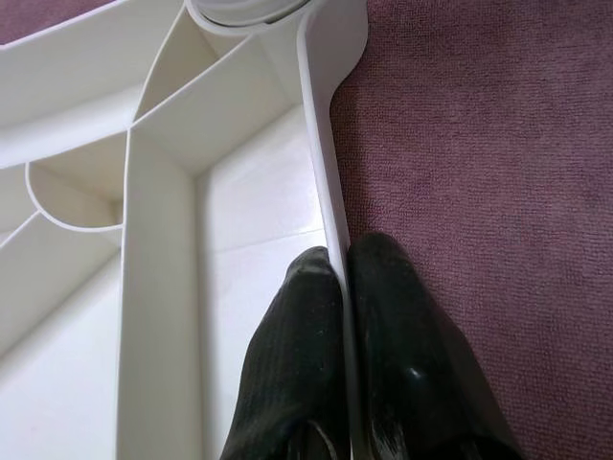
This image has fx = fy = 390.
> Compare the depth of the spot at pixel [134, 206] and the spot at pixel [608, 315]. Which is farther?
The spot at pixel [134, 206] lies farther out.
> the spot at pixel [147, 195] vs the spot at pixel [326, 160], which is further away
The spot at pixel [147, 195], by depth.
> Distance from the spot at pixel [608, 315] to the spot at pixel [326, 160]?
Somewhere around 3.2 inches.
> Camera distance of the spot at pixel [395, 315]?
The depth is 2.5 inches.
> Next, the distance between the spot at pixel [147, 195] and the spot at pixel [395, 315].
Approximately 3.9 inches.
